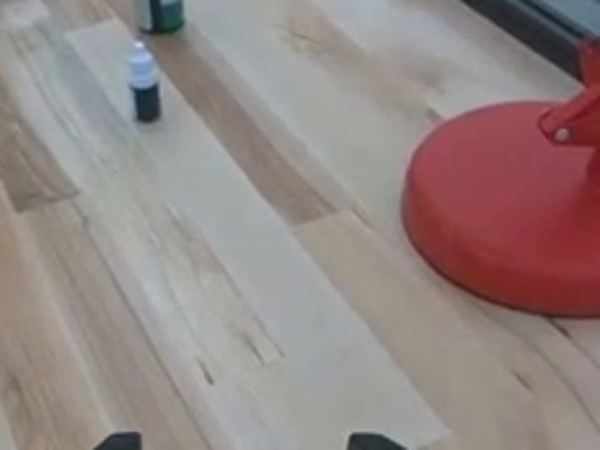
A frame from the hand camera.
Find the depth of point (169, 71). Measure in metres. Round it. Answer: 0.59 metres, roughly.
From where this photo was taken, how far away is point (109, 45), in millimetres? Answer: Around 611 millimetres.
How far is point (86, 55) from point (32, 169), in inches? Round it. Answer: Roughly 5 inches in a straight line.
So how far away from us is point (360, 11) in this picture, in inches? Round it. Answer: Its depth is about 25 inches.
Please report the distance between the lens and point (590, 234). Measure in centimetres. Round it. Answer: About 43 centimetres.
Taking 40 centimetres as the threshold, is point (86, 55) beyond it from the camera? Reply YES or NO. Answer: YES
